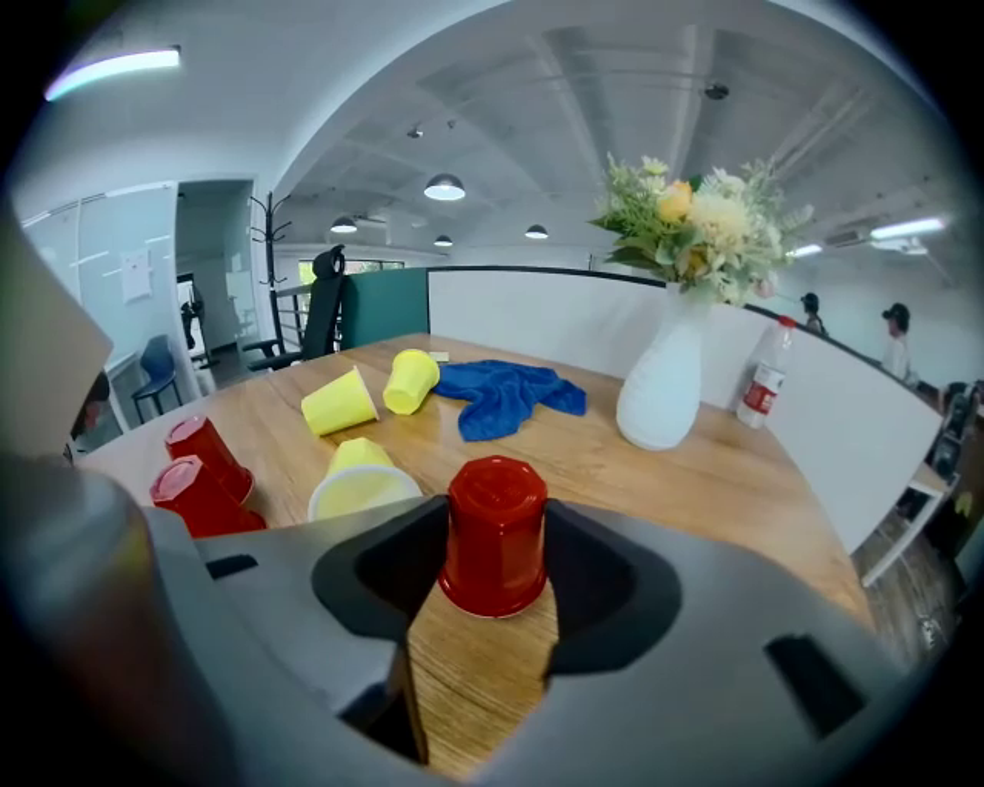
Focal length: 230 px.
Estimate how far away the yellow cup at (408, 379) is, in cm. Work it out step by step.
Real span ≈ 9.4 cm
Endpoints: (388, 408), (427, 354)
Span in the image = √((427 − 388)² + (408 − 354)²) = 67 px
Depth = focal length × real span ÷ span in the image = 230 × 9.4 ÷ 67 = 32.3 cm
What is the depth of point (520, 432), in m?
0.29
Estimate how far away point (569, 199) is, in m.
4.09
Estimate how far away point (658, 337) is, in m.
0.24
